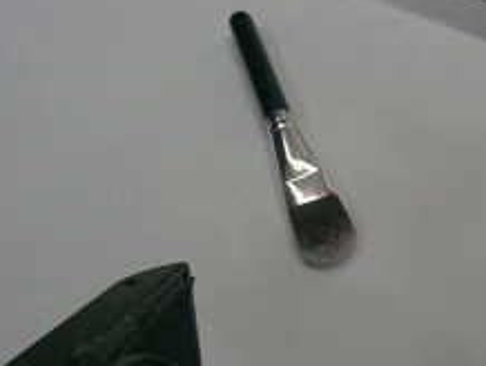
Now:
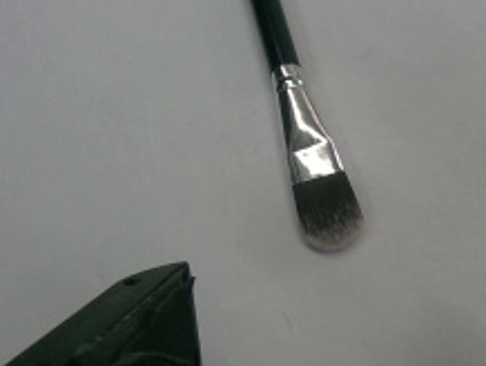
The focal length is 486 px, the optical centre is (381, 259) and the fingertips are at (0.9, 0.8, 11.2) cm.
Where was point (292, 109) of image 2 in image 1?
[285, 146]
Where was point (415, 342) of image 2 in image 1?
[413, 343]
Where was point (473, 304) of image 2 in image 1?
[467, 303]
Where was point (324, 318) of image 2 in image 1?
[323, 326]
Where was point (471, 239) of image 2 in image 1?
[459, 244]
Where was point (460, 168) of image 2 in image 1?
[442, 183]
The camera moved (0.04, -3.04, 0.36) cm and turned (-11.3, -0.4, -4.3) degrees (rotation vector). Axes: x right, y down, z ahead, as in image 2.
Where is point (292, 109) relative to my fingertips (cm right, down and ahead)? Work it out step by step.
In image 1: (285, 146)
Lens distortion: small
Without the rotation = (285, 146) rotated by (11.3, 0.4, 4.3) degrees = (295, 31)
Parallax in y = 31 - 109 = -78 px
Pixels from centre = 31 - 259 = -228 px
Depth = (focal length × move down - pixels from centre × move ahead) / parallax = (486 × (-3.04) - (-228) × 0.36) / (-78) = (-1477.44 - (-82.08)) / (-78) = -1395.36 / (-78) = 17.9 cm
Right of the camera = (x - centre x) × depth / focal length = (292 - 381) × 17.9 / 486 = -3.3 cm
Down from the camera = (y - centre y) × depth / focal length = (109 - 259) × 17.9 / 486 = -5.5 cm
From the fingertips = (right, down, depth) - fingertips = (-3.3, -5.5, 17.9) - (0.9, 0.8, 11.2) = (-4.2, -6.3, 6.7) cm
Between the fingers? no
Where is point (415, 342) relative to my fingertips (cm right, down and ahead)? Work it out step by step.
In image 1: (413, 343)
Lens distortion: small
Without the rotation = (413, 343) rotated by (11.3, 0.4, 4.3) degrees = (413, 249)
Parallax in y = 249 - 342 = -93 px
Pixels from centre = 249 - 259 = -10 px
Depth = (focal length × move down - pixels from centre × move ahead) / parallax = (486 × (-3.04) - (-10) × 0.36) / (-93) = (-1477.44 - (-3.6)) / (-93) = -1473.84 / (-93) = 15.8 cm
Right of the camera = (x - centre x) × depth / focal length = (415 - 381) × 15.8 / 486 = 1.1 cm
Down from the camera = (y - centre y) × depth / focal length = (342 - 259) × 15.8 / 486 = 2.7 cm
From the fingertips = (right, down, depth) - fingertips = (1.1, 2.7, 15.8) - (0.9, 0.8, 11.2) = (0.2, 1.9, 4.6) cm
Between the fingers? no
